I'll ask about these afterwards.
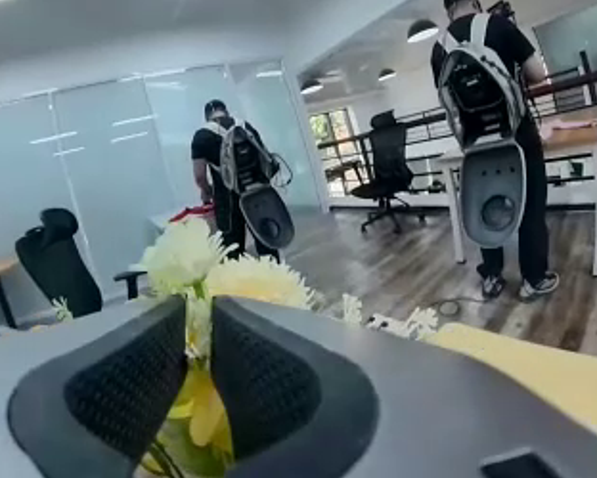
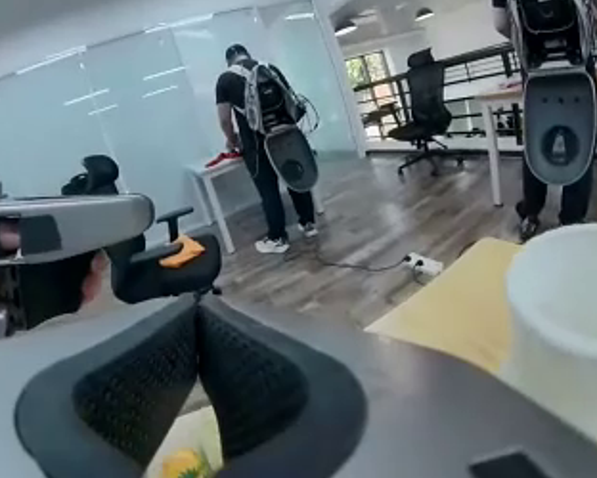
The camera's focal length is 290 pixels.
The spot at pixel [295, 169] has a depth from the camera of 2.1 m.
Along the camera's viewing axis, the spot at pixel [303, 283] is 2.0 m out.
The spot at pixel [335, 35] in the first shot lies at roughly 3.3 m from the camera.
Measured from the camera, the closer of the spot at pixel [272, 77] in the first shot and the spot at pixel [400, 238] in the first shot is the spot at pixel [400, 238] in the first shot.
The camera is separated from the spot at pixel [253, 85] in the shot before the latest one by 3.7 m.
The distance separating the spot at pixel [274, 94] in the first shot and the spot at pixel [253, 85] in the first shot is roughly 0.4 m.
